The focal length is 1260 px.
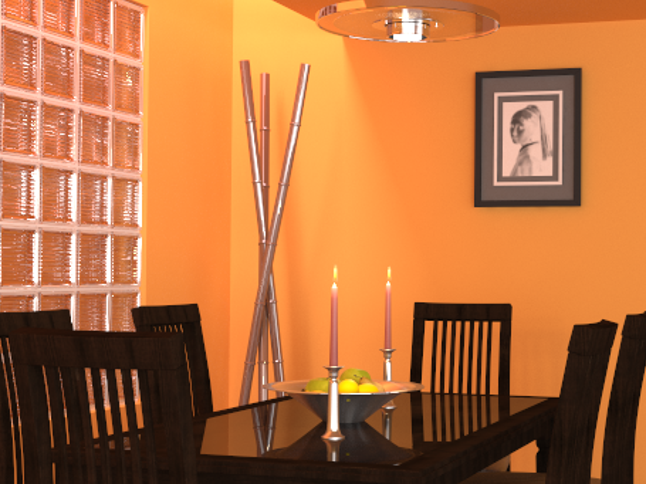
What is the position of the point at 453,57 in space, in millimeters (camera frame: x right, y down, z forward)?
(445, -628, 4263)

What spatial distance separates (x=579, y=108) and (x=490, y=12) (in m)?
1.30

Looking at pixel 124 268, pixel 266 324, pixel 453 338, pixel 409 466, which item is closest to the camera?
pixel 409 466

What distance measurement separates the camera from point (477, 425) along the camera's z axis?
2542 mm

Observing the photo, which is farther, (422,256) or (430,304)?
(422,256)

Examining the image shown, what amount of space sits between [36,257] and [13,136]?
33 centimetres

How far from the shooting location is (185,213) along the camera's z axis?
4.26 metres

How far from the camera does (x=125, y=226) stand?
12.9ft

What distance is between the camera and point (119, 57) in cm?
392

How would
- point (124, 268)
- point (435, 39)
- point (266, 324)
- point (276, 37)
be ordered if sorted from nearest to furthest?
point (435, 39) < point (124, 268) < point (266, 324) < point (276, 37)

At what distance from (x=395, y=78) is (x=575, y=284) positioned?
0.95m

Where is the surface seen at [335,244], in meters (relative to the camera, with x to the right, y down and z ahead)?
(0.05, 0.01, 4.41)

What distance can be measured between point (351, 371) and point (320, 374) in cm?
176

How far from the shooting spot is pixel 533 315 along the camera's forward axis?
4133 millimetres

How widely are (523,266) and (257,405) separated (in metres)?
1.50

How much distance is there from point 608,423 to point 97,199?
1805mm

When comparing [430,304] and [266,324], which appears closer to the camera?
[430,304]

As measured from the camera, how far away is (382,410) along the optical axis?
281 cm

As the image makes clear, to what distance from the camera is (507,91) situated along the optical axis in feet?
13.7

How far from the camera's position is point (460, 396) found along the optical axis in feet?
10.3

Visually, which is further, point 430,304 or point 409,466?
point 430,304

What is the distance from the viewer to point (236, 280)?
4.55m

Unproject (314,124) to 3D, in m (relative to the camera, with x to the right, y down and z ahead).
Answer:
(-0.03, -0.41, 4.45)
